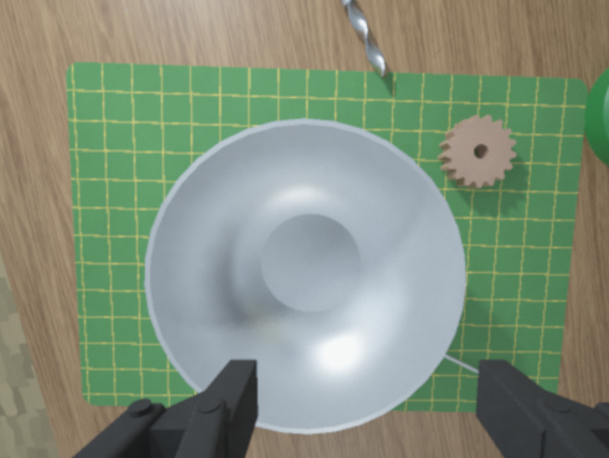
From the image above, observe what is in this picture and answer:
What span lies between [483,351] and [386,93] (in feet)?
0.717

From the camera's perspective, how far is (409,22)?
0.774 feet

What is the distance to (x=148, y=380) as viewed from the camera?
0.901 feet

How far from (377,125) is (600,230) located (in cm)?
19.5

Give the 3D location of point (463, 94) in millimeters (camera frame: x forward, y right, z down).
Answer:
(237, 120, -101)

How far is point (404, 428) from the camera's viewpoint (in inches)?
10.43

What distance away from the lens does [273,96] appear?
0.247 metres

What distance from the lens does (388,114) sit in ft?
0.794

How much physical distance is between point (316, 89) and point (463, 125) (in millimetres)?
110

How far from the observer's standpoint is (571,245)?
241mm

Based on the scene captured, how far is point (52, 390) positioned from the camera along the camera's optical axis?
0.282 metres

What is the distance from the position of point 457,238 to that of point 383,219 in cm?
6.0

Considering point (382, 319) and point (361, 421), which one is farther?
point (382, 319)

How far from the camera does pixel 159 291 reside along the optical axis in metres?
0.204

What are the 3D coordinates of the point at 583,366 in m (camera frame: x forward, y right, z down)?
(0.250, 0.231, 0.113)

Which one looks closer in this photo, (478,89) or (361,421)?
(361,421)
